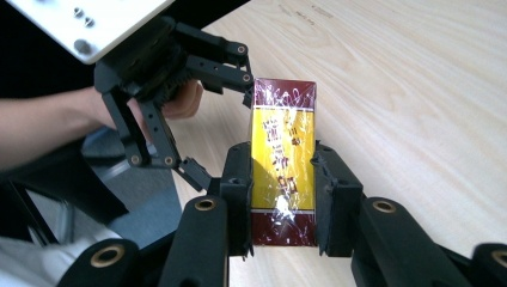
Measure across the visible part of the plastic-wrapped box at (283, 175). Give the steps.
Actual size ≈ 6.3 cm
Edges: (283, 244), (284, 80)
Size in the image = √((284 − 283)² + (244 − 80)²) = 164 px
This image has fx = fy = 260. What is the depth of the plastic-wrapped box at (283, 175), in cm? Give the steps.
Distance from the camera = focal length × actual size ÷ size in the image = 260 × 6.3 ÷ 164 = 10.0 cm
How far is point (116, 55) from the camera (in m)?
0.164
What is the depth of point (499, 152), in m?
0.206
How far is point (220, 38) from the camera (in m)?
0.187
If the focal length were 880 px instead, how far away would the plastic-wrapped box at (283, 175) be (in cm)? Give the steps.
Distance from the camera = focal length × actual size ÷ size in the image = 880 × 6.3 ÷ 164 = 33.8 cm
